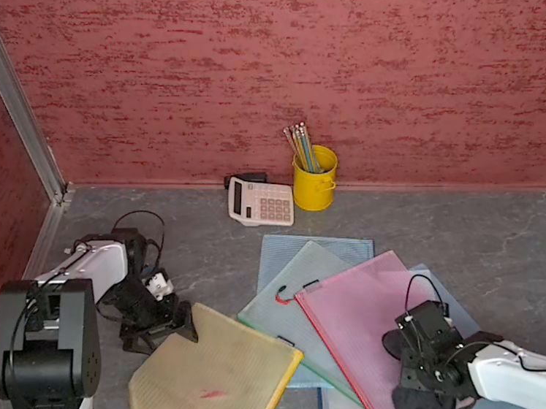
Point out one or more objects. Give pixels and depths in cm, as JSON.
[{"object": "yellow pen cup", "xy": [313, 193], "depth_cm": 115.9}, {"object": "pink desk calculator", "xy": [255, 200], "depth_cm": 117.7}, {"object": "coloured pencils bundle", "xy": [297, 134], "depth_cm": 109.7}]
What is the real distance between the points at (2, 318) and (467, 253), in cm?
88.6
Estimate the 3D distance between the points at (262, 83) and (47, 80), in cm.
42.3
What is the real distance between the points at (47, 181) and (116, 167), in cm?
16.3
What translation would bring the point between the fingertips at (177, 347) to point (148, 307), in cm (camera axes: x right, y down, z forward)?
-2.6, -8.6, -10.1
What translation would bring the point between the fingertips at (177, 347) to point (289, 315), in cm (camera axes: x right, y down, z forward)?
20.3, -4.9, 5.7
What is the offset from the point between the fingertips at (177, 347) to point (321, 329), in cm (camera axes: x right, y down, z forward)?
26.2, -2.9, 2.4
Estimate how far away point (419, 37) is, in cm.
96.3
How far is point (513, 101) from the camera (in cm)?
107.5
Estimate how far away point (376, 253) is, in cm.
111.1
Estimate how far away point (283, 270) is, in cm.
108.1
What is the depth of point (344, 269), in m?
1.08
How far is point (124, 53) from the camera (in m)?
0.99
